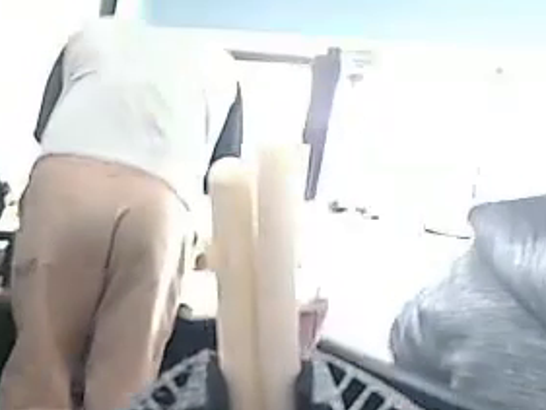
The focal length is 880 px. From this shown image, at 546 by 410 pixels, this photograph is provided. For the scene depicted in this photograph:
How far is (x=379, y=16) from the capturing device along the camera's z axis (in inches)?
97.61

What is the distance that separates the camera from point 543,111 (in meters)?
2.216

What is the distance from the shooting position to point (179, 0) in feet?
9.684

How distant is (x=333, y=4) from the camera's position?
2.574 meters

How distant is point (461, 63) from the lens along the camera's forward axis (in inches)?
92.85

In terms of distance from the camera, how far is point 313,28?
2.615m

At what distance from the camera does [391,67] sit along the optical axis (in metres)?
2.491

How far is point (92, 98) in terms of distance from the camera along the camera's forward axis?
1711 millimetres
